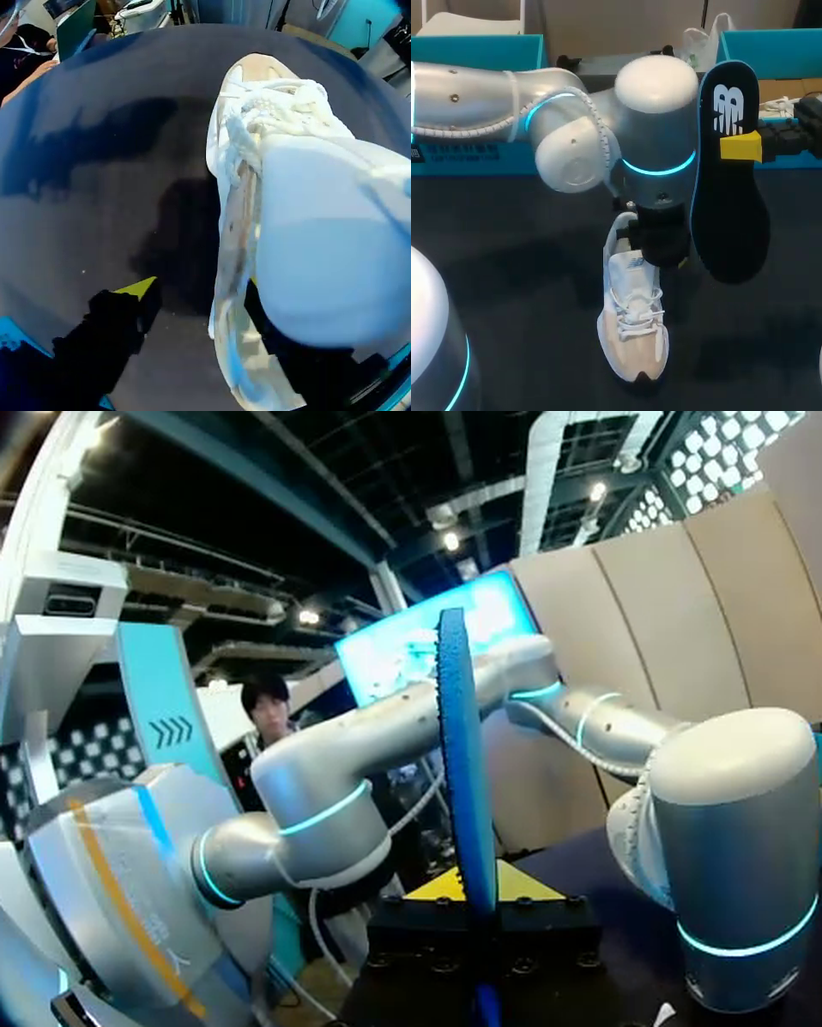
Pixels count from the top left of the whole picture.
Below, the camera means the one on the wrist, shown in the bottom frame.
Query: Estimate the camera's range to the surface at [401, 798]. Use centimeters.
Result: about 235.4 centimeters
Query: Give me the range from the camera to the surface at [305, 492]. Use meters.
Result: about 3.690 meters
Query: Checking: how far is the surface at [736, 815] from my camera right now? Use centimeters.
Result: about 9.2 centimeters
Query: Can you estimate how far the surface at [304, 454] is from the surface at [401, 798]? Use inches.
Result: about 149.6 inches
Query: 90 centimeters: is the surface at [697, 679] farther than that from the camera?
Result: yes
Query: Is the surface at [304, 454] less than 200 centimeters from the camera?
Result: no
